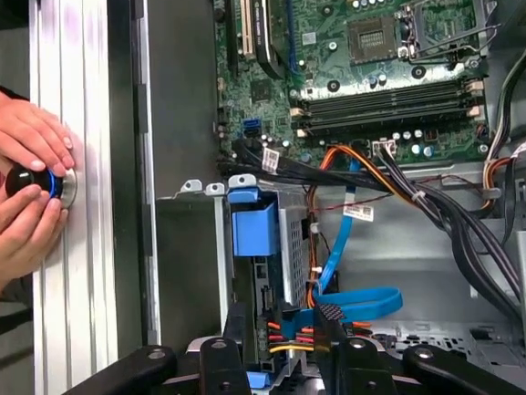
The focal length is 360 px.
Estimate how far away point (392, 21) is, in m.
0.326
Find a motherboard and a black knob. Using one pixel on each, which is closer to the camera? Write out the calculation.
Motherboard: at (355, 52), depth ~ 33.6 cm
Black knob: at (20, 176), depth ~ 41.6 cm
Compare the depths: 33.6 < 41.6
Closer to the camera: motherboard
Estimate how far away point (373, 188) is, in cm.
27.9
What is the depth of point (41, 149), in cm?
42.3
